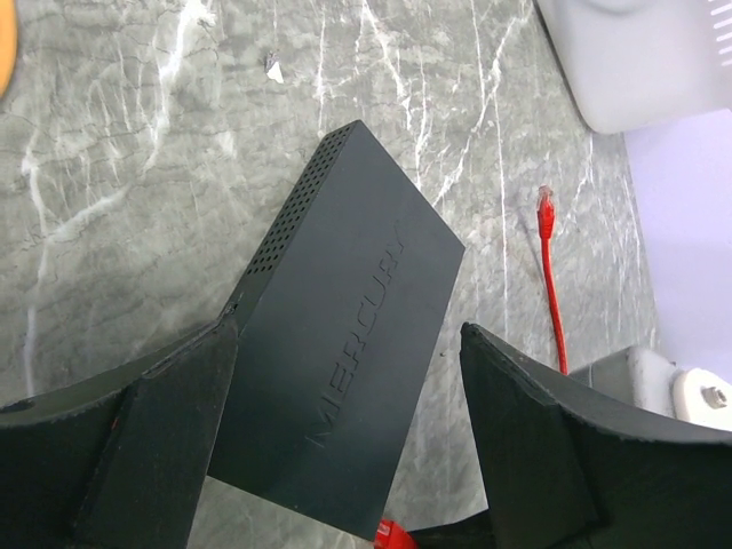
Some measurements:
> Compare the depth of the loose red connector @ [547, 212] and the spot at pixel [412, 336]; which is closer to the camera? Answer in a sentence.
Weighing the loose red connector @ [547, 212] against the spot at pixel [412, 336] for camera distance, the nearer is the spot at pixel [412, 336].
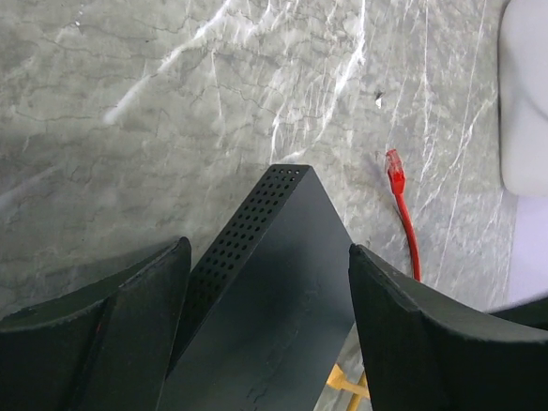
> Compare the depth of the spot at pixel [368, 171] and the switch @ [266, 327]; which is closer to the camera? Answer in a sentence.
Weighing the spot at pixel [368, 171] against the switch @ [266, 327] for camera distance, the nearer is the switch @ [266, 327].
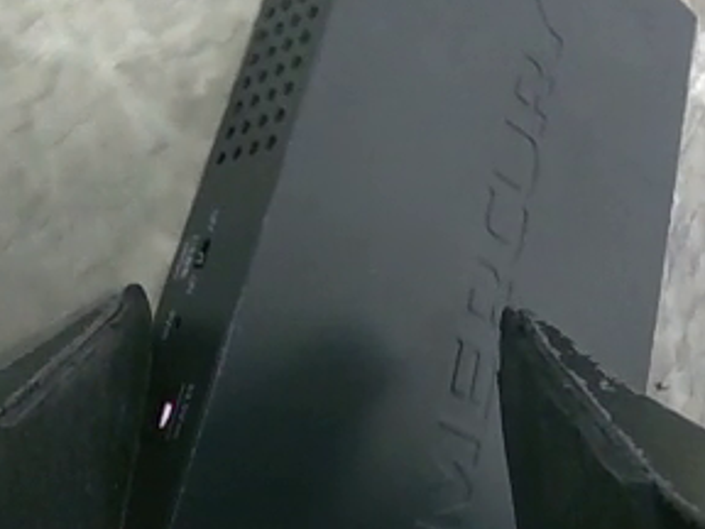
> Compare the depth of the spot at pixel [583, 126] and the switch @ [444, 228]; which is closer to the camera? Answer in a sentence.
Weighing the spot at pixel [583, 126] against the switch @ [444, 228] for camera distance, the nearer is the switch @ [444, 228].
